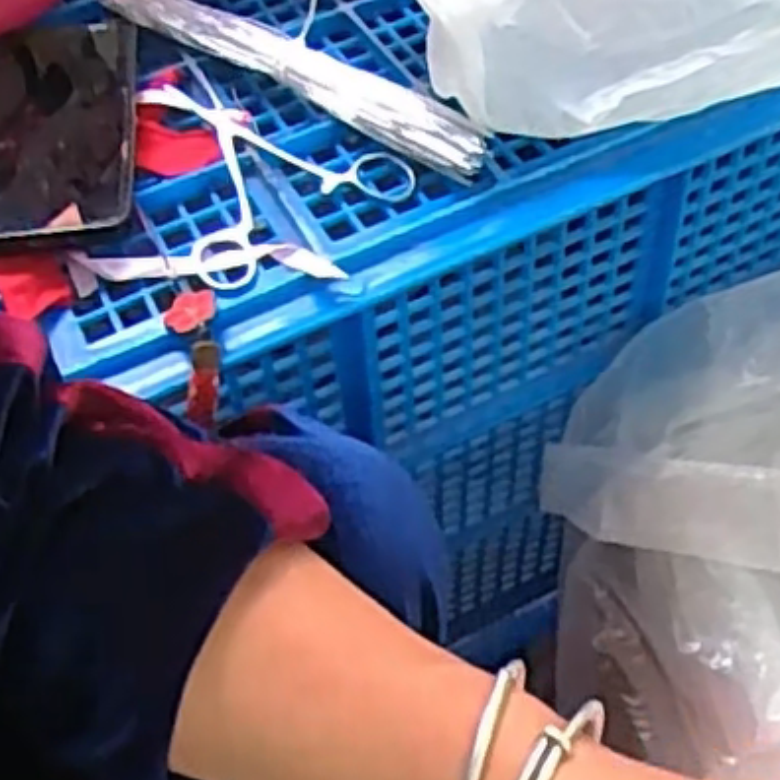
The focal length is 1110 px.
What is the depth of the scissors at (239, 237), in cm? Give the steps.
Edges: (138, 99), (411, 193)
True span across the line of sight ≈ 14.1 cm
Span in pixels = √((411 - 138)² + (193 - 99)²) = 289 px
Depth = focal length × true span / span in pixels = 1110 × 14.1 / 289 = 54.2 cm
